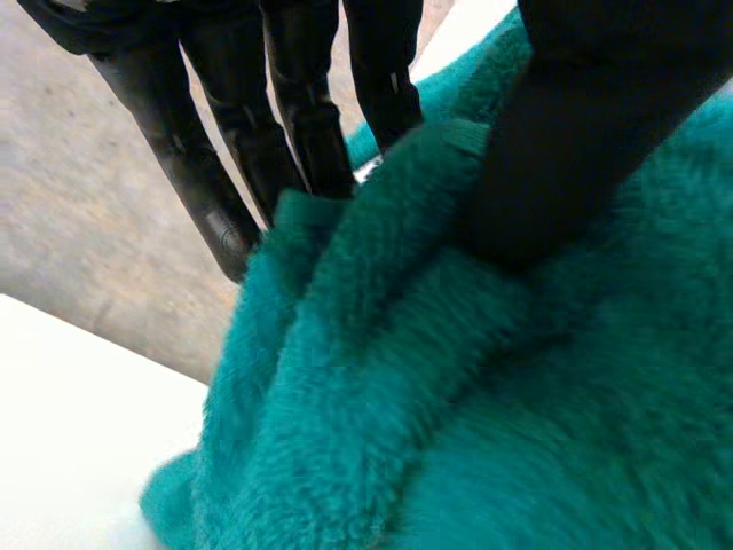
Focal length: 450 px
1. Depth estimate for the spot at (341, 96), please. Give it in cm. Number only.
47.0
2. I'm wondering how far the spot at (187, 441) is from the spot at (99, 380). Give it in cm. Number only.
8.8
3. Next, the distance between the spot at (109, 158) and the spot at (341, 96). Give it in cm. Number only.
23.4
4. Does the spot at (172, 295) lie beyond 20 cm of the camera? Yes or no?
Yes.
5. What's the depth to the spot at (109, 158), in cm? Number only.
41.4
